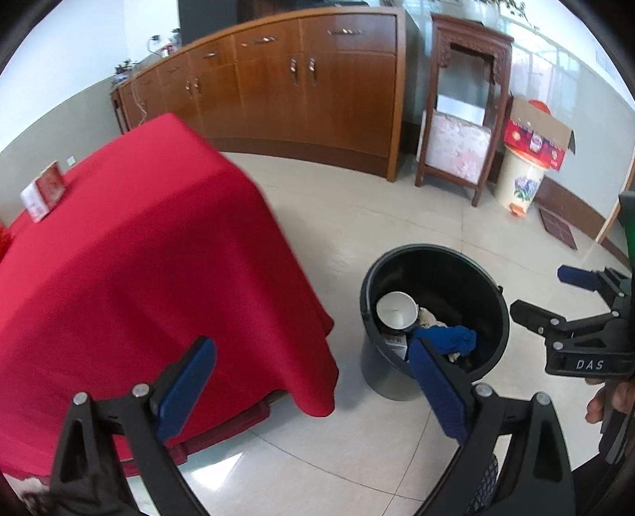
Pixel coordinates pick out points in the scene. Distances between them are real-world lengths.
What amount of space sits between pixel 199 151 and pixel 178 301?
0.117 meters

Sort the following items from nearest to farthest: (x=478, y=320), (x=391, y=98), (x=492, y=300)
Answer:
(x=492, y=300)
(x=478, y=320)
(x=391, y=98)

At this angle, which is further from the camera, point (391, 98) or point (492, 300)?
point (391, 98)

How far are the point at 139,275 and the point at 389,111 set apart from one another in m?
0.961

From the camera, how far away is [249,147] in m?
1.230

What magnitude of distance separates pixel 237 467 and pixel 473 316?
1.750 feet

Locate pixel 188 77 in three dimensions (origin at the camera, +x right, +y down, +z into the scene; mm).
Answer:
(-741, -1075, 998)

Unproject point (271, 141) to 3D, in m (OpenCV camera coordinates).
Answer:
(-0.229, -0.599, 1.138)

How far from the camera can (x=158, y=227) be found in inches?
4.49

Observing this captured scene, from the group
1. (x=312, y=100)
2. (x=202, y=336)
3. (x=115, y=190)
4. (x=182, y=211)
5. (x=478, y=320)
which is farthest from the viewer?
(x=312, y=100)

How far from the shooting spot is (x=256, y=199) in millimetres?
144

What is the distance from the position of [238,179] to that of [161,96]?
1.806 m

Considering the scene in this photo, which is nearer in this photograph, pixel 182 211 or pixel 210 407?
pixel 182 211

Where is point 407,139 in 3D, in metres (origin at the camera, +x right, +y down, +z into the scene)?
(0.457, -0.601, 1.074)

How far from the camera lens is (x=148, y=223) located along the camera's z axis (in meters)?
0.111

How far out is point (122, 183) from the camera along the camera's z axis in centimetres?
15.0

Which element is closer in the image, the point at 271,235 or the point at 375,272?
the point at 271,235

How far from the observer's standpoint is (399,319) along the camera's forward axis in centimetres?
40.0

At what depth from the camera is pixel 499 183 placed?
0.902 meters

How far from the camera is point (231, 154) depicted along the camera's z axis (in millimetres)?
1293

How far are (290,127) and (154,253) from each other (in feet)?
3.623

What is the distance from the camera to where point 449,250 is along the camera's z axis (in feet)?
1.221

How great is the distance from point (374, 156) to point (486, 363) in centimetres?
92.2
